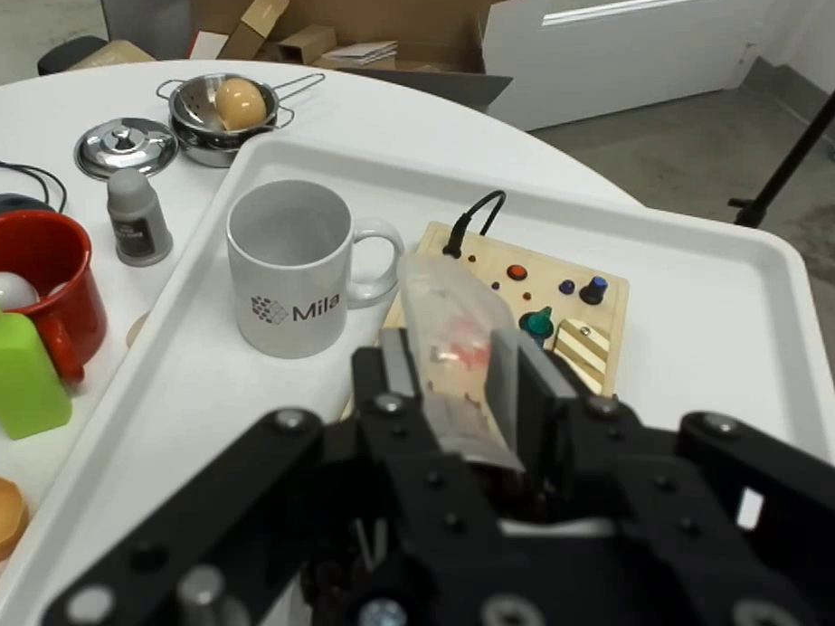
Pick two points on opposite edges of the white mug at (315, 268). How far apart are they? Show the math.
Actual size ≈ 11.6 cm
Endpoints: (306, 181), (325, 349)
Size in pixels = √((325 - 306)² + (349 - 181)²) = 169 px
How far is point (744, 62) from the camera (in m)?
2.399
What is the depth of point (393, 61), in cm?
102.5
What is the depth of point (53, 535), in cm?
37.4
